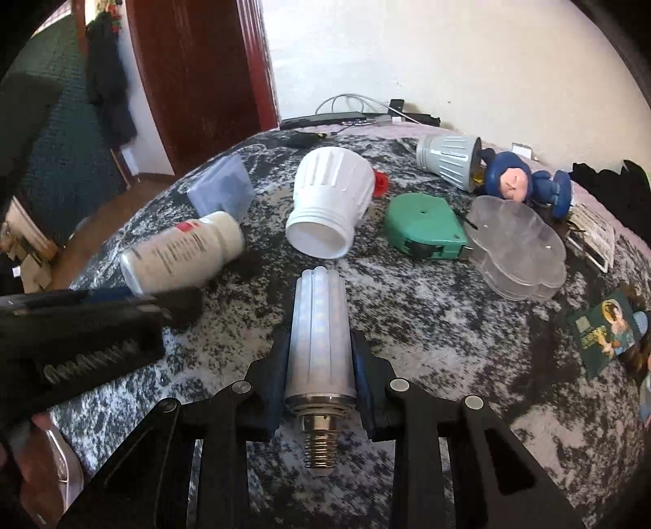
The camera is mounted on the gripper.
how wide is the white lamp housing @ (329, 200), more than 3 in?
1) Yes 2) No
2) No
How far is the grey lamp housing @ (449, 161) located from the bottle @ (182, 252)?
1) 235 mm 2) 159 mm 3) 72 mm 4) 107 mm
1) 235 mm
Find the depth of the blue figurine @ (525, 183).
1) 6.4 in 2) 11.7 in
1) 6.4 in
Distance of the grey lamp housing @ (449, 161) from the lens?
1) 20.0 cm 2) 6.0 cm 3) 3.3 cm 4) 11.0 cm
1) 20.0 cm
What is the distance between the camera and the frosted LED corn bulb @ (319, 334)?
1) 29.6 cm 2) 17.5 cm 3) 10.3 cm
3) 10.3 cm
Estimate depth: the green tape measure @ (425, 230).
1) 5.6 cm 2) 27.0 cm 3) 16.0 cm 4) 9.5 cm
3) 16.0 cm
